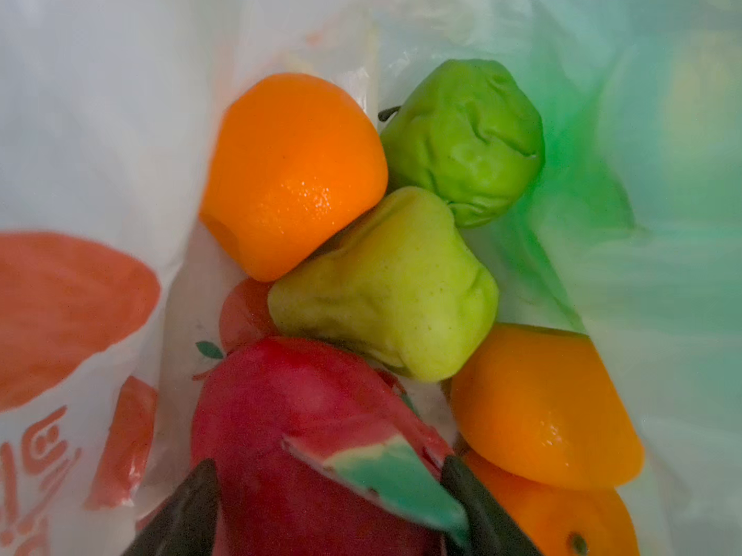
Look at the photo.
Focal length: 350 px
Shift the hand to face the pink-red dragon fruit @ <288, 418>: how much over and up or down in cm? left 0.8 cm, up 1.7 cm
